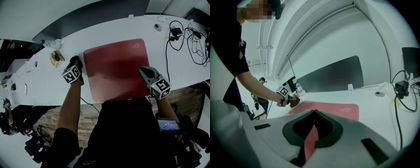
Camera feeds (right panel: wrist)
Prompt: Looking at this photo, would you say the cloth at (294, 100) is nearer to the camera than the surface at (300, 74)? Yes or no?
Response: yes

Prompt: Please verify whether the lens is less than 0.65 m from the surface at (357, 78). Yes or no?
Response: yes

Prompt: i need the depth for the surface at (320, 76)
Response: 485 mm

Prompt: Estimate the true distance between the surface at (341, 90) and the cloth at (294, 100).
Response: 442 mm

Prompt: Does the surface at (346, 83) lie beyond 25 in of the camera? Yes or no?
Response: no

